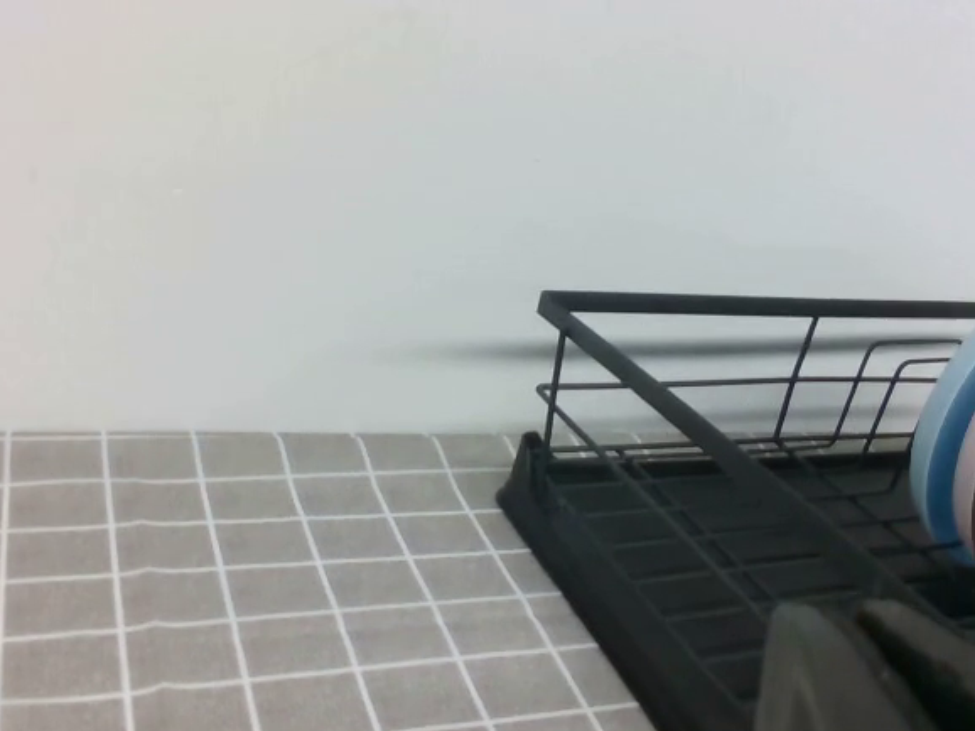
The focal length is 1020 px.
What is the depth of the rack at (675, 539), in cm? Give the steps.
Actual span ≈ 22.8 cm
Edges: (533, 551), (958, 551)
Apparent span = 958 - 533 = 425 px
Depth = focal length × actual span / apparent span = 1020 × 22.8 / 425 = 54.7 cm
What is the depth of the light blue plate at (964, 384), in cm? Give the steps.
Actual span ≈ 10.2 cm
Edges: (928, 529), (967, 339)
Apparent span = √((967 - 928)² + (529 - 339)²) = 194 px
Depth = focal length × actual span / apparent span = 1020 × 10.2 / 194 = 53.6 cm
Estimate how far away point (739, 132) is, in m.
0.590
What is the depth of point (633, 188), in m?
0.589
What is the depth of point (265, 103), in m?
0.510
